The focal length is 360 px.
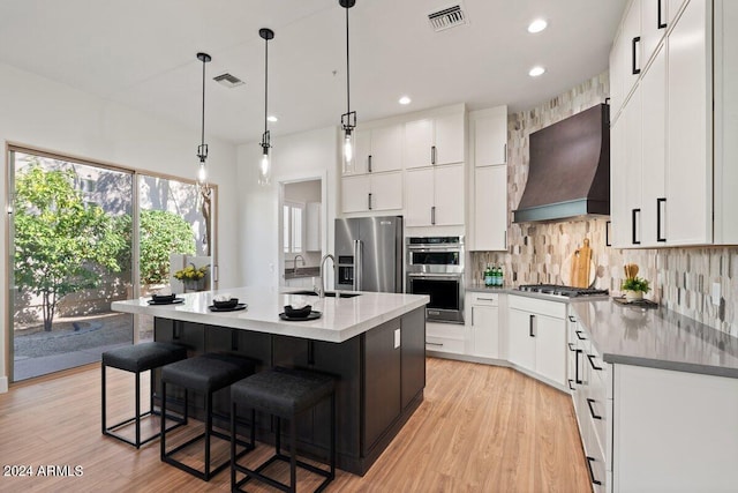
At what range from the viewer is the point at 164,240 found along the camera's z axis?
187 inches

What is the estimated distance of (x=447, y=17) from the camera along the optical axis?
2.61m

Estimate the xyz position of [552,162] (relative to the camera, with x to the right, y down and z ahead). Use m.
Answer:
(1.90, -0.87, 3.66)

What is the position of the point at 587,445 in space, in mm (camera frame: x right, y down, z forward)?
(1263, 1146, 2053)

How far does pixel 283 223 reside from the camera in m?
5.48

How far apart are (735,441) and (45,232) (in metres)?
5.25

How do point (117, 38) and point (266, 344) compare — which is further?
point (117, 38)

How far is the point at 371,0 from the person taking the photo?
2447mm

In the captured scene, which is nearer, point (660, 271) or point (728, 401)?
point (728, 401)

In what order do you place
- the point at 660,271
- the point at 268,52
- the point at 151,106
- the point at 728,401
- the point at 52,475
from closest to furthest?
the point at 728,401
the point at 52,475
the point at 660,271
the point at 268,52
the point at 151,106

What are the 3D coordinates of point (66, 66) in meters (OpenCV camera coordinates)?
(-2.83, -1.68, 3.32)

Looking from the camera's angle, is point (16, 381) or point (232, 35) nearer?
point (232, 35)

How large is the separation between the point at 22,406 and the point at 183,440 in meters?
1.68

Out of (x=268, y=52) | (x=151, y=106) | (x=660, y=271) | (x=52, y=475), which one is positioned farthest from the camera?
(x=151, y=106)

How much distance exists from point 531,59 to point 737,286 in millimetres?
2406

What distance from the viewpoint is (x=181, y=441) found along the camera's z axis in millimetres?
2387

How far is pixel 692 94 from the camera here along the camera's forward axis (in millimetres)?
1486

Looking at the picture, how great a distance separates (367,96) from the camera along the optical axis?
13.0 ft

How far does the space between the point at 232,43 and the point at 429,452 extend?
3429 mm

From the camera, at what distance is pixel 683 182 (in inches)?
62.4

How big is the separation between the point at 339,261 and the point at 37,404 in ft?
10.3

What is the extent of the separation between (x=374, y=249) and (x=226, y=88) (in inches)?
95.5

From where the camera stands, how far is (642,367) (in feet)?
4.58
